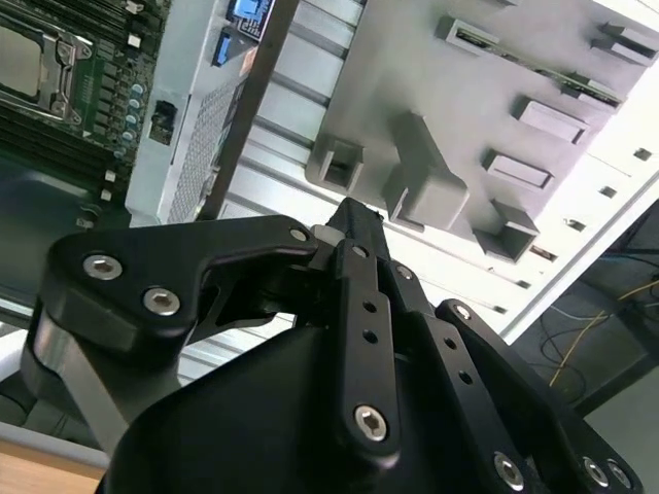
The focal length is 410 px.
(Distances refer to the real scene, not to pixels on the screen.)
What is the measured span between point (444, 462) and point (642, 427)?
197.5 cm

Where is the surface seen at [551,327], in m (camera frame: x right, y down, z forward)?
(0.845, 0.314, 1.530)

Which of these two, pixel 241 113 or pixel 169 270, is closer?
pixel 169 270

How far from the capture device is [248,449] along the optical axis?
58 millimetres

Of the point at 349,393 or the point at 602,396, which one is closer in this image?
the point at 349,393

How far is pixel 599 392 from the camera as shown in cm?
168.6

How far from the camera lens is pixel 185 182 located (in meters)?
0.245

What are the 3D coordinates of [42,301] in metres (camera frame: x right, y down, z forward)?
(-0.051, 0.010, 0.072)

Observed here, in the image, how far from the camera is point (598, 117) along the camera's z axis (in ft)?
1.071

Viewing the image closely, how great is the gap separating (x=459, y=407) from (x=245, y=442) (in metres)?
0.039

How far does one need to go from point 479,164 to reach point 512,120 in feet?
0.140

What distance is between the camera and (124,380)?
0.222 feet

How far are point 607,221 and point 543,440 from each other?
380 millimetres

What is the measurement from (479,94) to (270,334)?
329 mm

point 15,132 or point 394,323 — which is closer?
point 394,323

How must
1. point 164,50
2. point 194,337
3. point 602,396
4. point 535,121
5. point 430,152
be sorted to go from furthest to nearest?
point 602,396 → point 535,121 → point 430,152 → point 164,50 → point 194,337

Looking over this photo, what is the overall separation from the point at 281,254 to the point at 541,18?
30.1cm

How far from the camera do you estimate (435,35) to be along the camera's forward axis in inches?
11.85

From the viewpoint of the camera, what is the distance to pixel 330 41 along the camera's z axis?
0.312 meters

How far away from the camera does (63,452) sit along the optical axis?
905 millimetres

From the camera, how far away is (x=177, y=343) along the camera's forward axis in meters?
0.070

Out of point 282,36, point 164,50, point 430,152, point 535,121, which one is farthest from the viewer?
point 535,121

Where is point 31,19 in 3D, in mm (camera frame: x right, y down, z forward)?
(-214, -163, 292)
